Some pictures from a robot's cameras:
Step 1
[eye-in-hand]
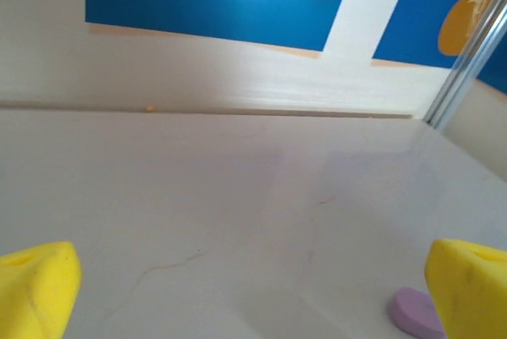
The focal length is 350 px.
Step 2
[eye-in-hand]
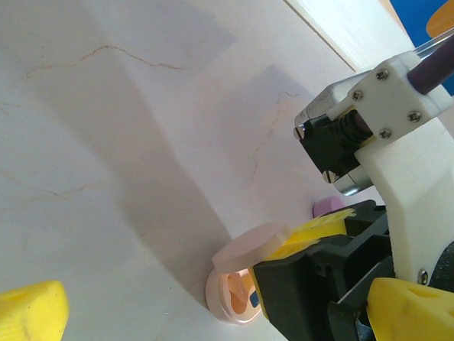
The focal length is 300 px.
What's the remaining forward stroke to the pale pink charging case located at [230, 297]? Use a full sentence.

Counting only the direction the gripper points, the pale pink charging case located at [230, 297] is ahead of the jaw tips by 6.4 cm.

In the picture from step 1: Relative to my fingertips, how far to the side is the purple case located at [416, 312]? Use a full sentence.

Taken left-right from the claw, the purple case located at [416, 312] is located 16.7 cm right.

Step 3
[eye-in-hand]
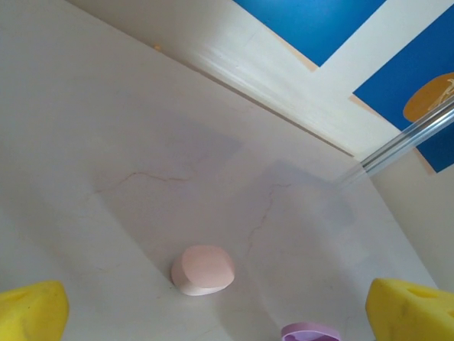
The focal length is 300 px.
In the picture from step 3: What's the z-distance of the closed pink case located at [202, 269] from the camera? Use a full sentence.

Looking through the camera, the closed pink case located at [202, 269] is about 25.8 cm away.

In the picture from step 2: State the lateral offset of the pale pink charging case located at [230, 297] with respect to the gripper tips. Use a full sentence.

The TCP must translate sideways to align with the pale pink charging case located at [230, 297], by 0.9 cm right.

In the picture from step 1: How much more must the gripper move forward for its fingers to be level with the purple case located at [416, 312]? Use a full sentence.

For the fingertips to be even with the purple case located at [416, 312], the arm must advance 16.1 cm.

